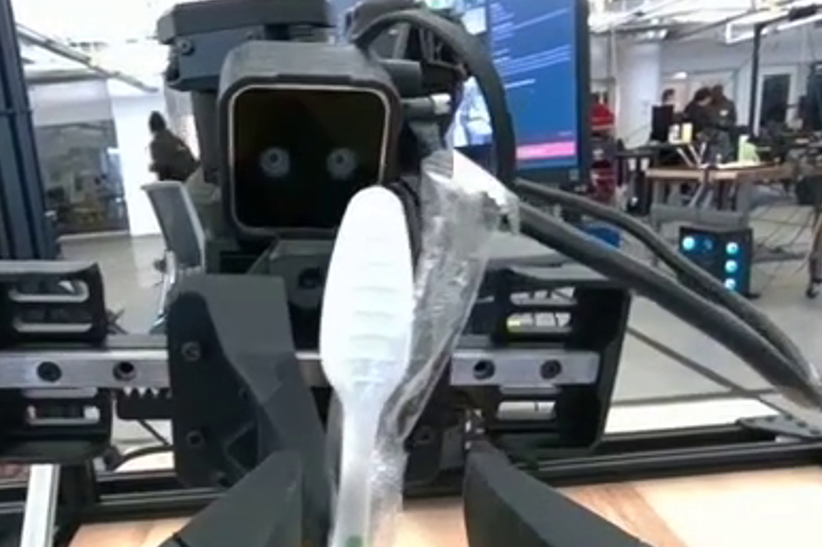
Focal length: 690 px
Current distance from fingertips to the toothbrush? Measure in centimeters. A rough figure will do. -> 3 centimetres
